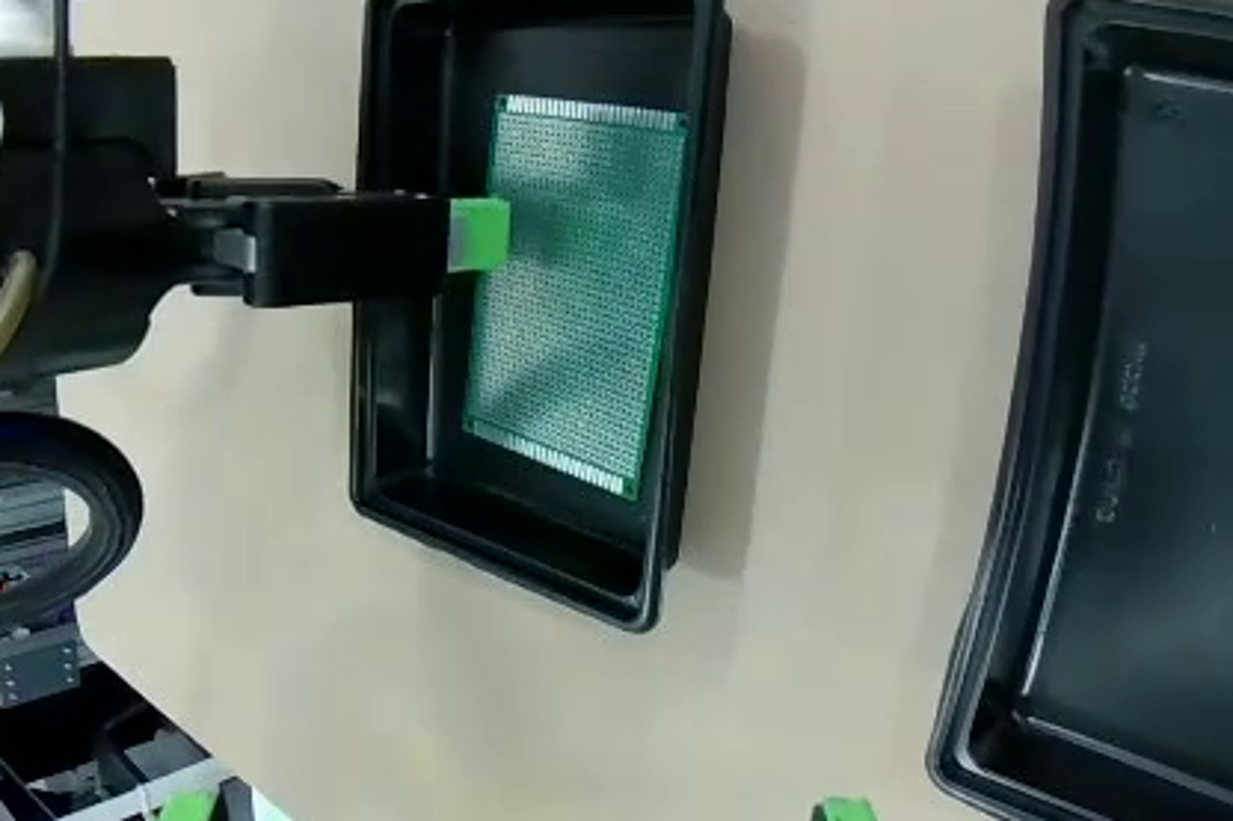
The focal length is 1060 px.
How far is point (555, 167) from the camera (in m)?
0.327
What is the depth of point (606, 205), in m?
0.317
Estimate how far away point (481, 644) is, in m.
0.402
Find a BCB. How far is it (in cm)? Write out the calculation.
Pixel: (579, 291)
Edges: (552, 466), (595, 104)
Apparent size = sqrt((595 - 552)**2 + (466 - 104)**2) = 365 px
Actual size ~ 12.0 cm
Distance = focal length * actual size / apparent size = 1060 * 12.0 / 365 = 34.8 cm
